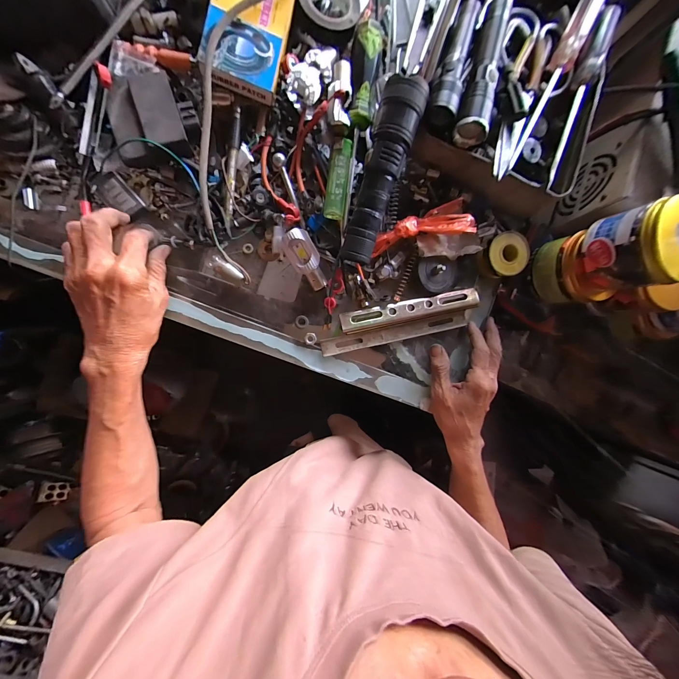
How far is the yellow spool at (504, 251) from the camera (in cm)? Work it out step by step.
Opposite edges: (479, 255), (530, 255)
Real size ≈ 6.5 cm
Size in pixels = 530 - 479 = 51 px
Focal length ≈ 290 px
Depth = focal length * real size / size in pixels = 290 * 6.5 / 51 = 37.0 cm
